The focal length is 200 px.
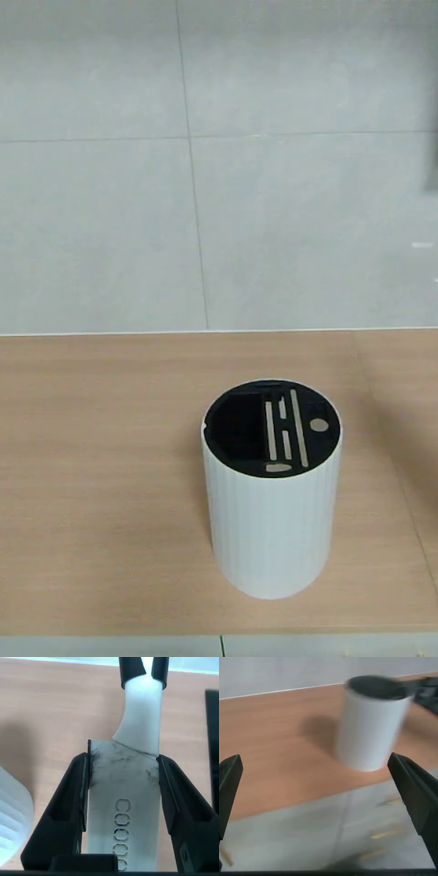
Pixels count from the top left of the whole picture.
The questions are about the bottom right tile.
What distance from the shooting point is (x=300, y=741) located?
23.83 inches

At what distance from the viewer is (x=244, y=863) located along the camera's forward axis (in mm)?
592

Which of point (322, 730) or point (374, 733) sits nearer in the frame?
point (374, 733)

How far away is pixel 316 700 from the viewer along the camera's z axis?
81.6 centimetres

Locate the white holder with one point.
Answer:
(372, 724)

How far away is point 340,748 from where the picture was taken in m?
0.521

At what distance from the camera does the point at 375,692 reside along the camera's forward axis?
428 millimetres

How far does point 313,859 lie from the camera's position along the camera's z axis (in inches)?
34.23

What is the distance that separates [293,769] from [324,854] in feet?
1.696

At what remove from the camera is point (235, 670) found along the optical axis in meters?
0.734

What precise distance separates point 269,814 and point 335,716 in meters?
0.445

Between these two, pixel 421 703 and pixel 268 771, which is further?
pixel 421 703

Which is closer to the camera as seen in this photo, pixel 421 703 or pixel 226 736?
pixel 226 736

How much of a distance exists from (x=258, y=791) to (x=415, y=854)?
114.7cm

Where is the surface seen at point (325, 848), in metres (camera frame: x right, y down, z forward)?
(-0.014, 0.335, 0.802)

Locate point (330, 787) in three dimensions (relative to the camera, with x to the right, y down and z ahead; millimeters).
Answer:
(1, 51, 485)

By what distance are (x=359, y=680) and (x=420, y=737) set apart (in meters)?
0.330

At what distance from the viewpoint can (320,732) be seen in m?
0.649
